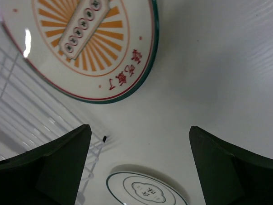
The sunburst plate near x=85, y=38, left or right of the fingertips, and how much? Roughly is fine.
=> My estimate is 6cm to the left.
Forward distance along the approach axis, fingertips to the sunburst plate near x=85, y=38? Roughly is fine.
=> Close to 12cm.
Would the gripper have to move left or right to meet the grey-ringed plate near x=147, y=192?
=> It's right for the grey-ringed plate near x=147, y=192.
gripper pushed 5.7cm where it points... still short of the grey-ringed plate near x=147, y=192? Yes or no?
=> No
